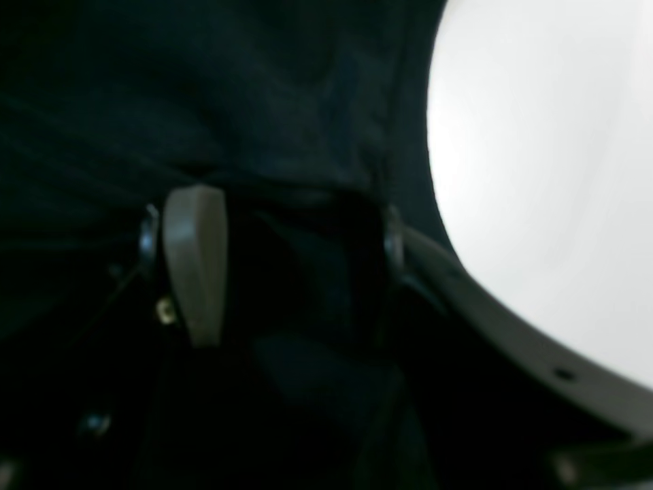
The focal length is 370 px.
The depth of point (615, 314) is 16 centimetres.
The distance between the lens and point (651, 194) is 16 centimetres.
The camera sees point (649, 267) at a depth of 16 centimetres.
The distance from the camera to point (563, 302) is 15 centimetres.
